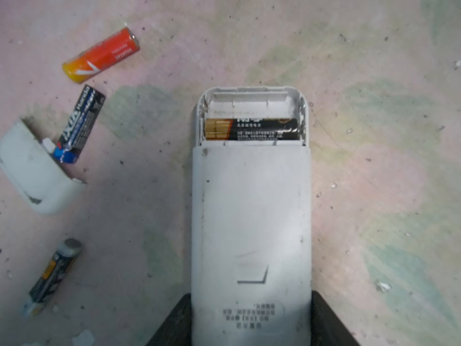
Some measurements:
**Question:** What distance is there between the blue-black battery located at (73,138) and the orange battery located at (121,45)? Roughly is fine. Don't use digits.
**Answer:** Two inches.

